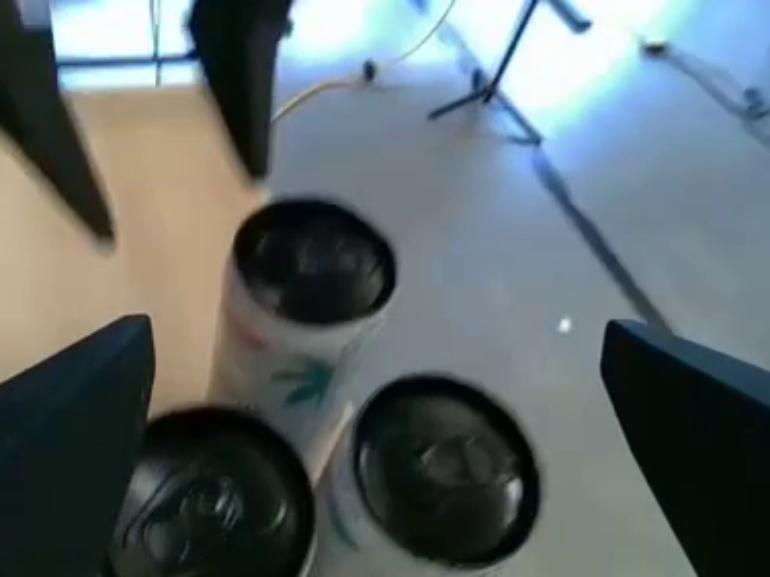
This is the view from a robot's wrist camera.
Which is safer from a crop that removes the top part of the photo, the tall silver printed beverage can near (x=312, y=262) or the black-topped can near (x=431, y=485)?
The black-topped can
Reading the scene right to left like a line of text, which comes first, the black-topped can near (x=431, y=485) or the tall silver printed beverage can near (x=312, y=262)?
The black-topped can
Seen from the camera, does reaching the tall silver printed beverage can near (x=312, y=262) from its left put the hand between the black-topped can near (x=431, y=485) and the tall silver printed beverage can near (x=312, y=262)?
No
